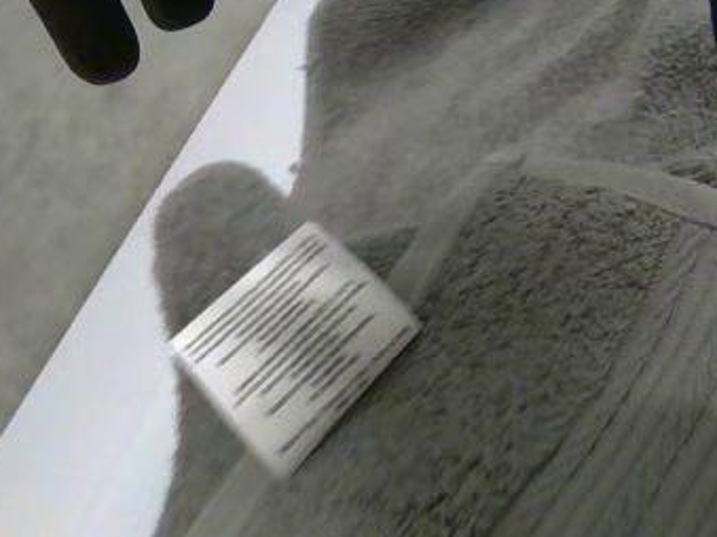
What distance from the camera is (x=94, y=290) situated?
0.542 m

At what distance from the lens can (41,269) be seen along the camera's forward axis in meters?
0.528

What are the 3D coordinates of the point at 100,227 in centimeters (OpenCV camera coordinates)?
(-17.0, -2.8, 55.6)

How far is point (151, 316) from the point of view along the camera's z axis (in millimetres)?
446

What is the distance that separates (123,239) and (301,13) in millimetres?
207

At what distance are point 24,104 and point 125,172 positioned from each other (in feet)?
0.258

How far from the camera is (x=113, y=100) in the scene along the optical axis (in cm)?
57.5

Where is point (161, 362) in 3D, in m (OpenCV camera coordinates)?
(-0.092, 0.043, 0.398)

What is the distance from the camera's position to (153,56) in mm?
601

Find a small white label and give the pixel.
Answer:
[292, 341]

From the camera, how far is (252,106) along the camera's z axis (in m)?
0.544

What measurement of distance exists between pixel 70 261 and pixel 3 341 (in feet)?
0.211

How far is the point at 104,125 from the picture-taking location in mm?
568

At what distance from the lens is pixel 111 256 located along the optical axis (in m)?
0.559
